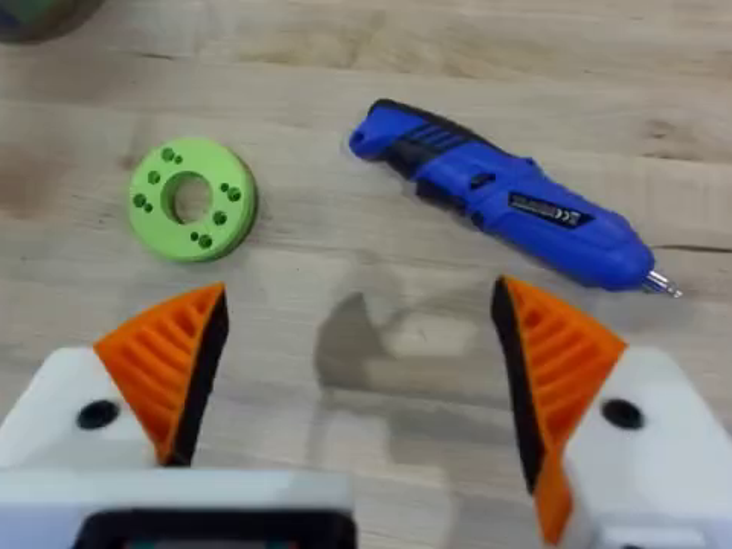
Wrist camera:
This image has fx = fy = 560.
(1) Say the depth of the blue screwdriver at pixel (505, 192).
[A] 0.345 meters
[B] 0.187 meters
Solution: [A]
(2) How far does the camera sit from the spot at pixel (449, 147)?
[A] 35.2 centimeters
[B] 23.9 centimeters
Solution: [A]
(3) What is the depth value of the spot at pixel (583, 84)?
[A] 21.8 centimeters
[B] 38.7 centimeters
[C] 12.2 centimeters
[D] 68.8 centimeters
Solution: [B]
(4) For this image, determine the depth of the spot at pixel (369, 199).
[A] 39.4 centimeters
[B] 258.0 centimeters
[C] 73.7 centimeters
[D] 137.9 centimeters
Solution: [A]
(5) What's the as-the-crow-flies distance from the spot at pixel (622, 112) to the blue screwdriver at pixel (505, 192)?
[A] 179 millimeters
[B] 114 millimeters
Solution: [B]
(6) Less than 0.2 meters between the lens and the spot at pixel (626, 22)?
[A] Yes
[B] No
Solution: [B]
